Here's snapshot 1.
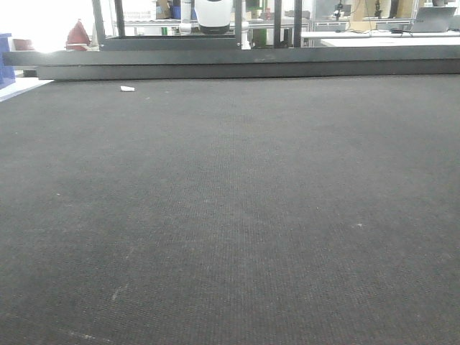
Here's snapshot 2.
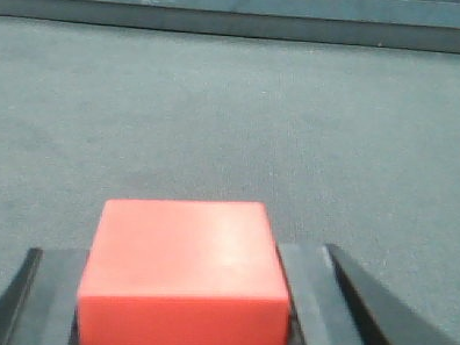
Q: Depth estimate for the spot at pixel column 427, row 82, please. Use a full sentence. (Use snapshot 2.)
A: The spot at pixel column 427, row 82 has a depth from the camera of 31.8 inches.
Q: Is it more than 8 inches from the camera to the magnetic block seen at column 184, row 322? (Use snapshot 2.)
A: no
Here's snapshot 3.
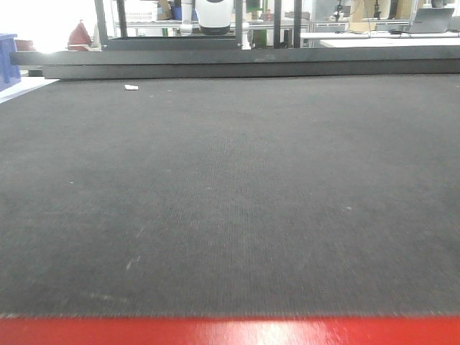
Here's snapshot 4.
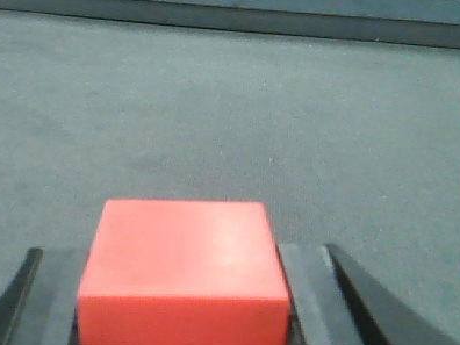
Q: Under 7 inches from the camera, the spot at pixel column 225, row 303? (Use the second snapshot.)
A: yes
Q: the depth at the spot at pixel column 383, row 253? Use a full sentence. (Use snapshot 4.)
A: Measured from the camera, the spot at pixel column 383, row 253 is 19.3 inches away.
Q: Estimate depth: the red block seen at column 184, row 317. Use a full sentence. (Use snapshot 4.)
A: The estimated depth of the red block seen at column 184, row 317 from the camera is 3.7 inches.
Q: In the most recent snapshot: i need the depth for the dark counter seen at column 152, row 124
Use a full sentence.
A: By my estimate, the dark counter seen at column 152, row 124 is 25.7 inches from the camera.
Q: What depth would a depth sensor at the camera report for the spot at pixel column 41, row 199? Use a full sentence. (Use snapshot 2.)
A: The z-distance from the camera to the spot at pixel column 41, row 199 is 20.2 inches.
